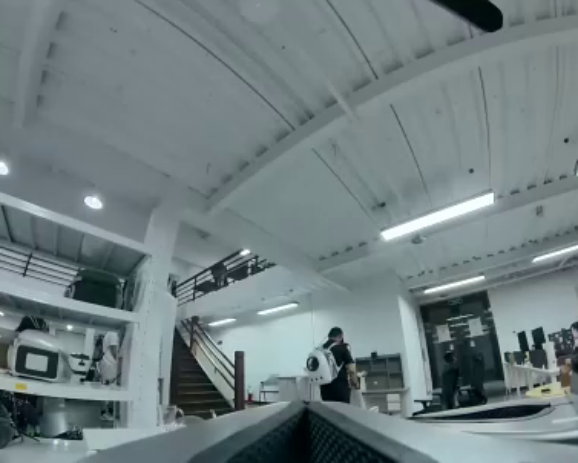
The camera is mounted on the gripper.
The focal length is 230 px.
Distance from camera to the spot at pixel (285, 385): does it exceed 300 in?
no

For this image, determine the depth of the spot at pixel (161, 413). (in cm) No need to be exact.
66 cm

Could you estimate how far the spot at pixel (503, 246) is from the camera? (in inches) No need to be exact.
128 in

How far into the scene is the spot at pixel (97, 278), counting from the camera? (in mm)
1150 mm

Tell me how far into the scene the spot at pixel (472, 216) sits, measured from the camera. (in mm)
2492 mm

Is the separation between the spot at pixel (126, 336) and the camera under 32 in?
no

